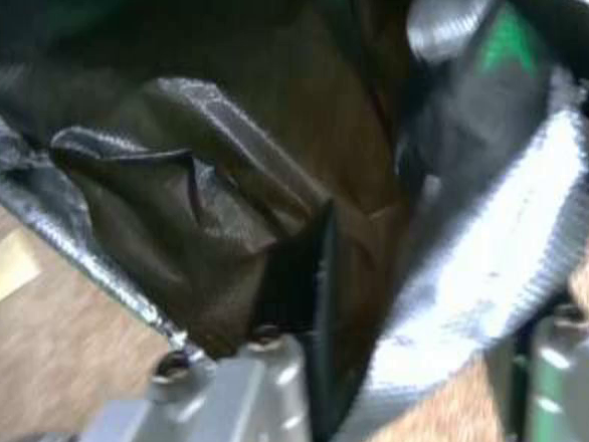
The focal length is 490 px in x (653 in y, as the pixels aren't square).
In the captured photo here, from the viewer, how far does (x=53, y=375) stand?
1.106 ft

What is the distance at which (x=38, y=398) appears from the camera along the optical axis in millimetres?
333

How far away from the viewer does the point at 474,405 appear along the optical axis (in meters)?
0.302

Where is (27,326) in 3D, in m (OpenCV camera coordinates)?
(-0.173, 0.052, 0.350)

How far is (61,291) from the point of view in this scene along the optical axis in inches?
13.99

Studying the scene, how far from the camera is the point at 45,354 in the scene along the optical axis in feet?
1.123

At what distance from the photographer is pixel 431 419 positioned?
0.305 m

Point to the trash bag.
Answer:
(211, 124)

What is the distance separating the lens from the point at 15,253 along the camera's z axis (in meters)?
0.367

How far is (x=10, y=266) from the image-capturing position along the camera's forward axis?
0.363 m
